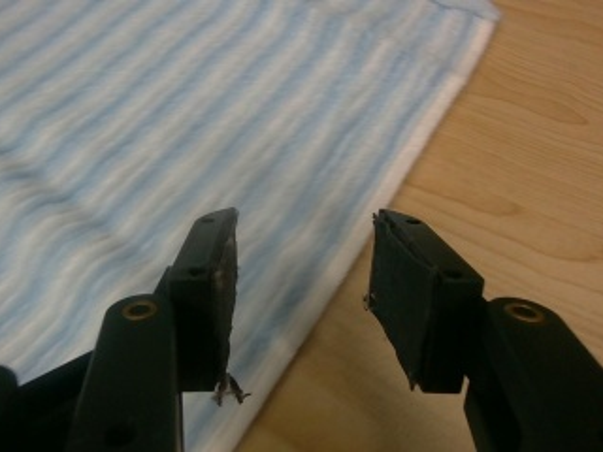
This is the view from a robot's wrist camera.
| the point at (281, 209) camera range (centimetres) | 15.6 |
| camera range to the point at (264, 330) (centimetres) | 13.6 |
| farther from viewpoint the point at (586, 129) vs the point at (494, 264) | point at (586, 129) |
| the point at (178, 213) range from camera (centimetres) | 15.2 |
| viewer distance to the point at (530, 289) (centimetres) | 15.0 |
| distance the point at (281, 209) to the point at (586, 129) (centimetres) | 13.6 |
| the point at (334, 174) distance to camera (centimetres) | 16.5 |
